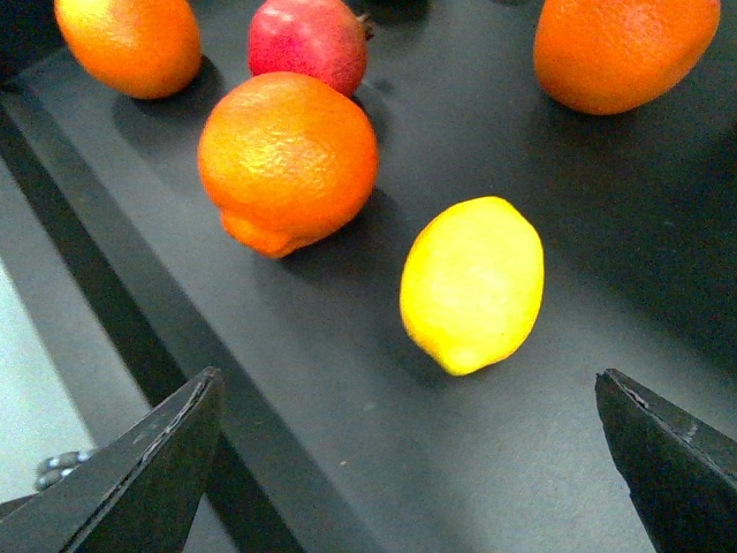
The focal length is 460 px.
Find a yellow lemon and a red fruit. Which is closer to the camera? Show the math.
Yellow lemon: pixel (473, 287), depth ≈ 19.3 cm
Red fruit: pixel (308, 40), depth ≈ 28.8 cm
Comparison: 19.3 < 28.8
Answer: yellow lemon
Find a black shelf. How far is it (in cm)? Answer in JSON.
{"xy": [346, 462], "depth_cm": 22.3}
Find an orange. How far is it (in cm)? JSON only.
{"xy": [289, 161], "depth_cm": 21.6}
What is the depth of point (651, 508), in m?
0.084
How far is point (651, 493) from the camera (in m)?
0.084
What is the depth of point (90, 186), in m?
0.332
